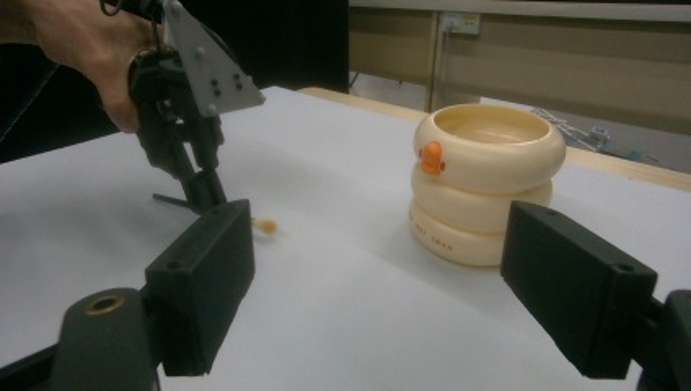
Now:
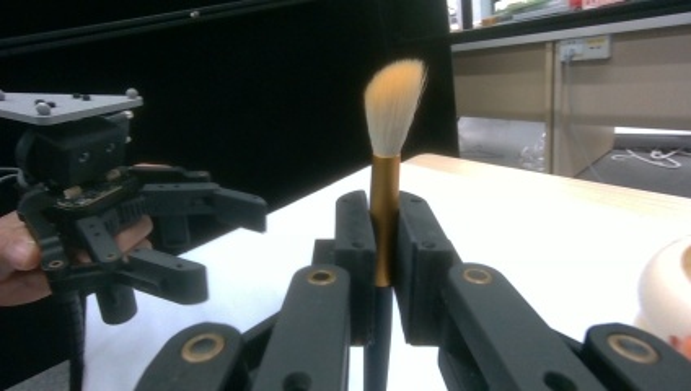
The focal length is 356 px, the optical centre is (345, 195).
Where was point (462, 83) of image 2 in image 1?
[359, 40]
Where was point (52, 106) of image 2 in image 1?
out of view
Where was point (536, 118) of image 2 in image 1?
[420, 81]
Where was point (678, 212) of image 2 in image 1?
hidden
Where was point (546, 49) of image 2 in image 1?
[432, 18]
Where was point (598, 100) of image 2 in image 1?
[468, 71]
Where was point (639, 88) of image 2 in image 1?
[497, 65]
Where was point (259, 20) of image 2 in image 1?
out of view
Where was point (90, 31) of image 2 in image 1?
out of view
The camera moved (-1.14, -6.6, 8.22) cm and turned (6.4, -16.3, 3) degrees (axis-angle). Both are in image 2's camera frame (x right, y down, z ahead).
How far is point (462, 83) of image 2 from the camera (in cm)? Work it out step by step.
Match in image 1: (359, 40)
Lens distortion: small
With the camera's turn undone = (359, 40) rotated by (-6.4, 16.3, -3) degrees = (454, 76)
Shift in x = 454 - 462 = -8 px, too small to triangulate
Depth ≈ 182.2 cm
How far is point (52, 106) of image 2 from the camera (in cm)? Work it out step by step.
Match in image 1: out of view, so can't triangulate
Depth ≈ 20.8 cm
